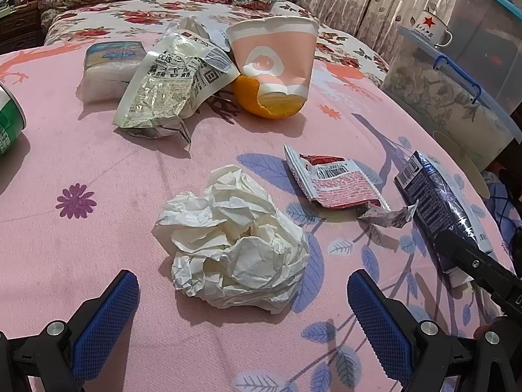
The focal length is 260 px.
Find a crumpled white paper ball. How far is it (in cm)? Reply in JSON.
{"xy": [235, 241], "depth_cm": 10.9}
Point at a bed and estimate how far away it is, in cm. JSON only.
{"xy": [151, 0], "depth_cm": 90.0}
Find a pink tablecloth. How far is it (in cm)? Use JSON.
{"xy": [41, 258], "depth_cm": 10.3}
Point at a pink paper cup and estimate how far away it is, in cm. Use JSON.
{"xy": [273, 55], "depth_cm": 21.1}
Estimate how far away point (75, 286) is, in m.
0.103
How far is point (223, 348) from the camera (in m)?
0.109
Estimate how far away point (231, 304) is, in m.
0.110
